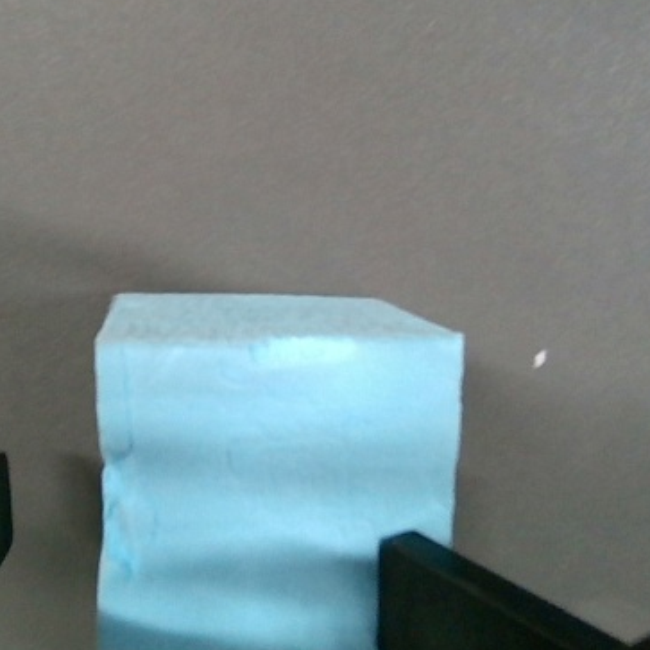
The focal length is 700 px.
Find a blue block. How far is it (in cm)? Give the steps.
Location: (282, 427)
Edges: (104, 476), (453, 476)
Size in pixels = 453 - 104 = 349 px
Real size ~ 6.1 cm
Depth = focal length * real size / size in pixels = 700 * 6.1 / 349 = 12.2 cm
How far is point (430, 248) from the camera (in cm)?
16.2
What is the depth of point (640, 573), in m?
0.167
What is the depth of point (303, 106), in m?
0.161
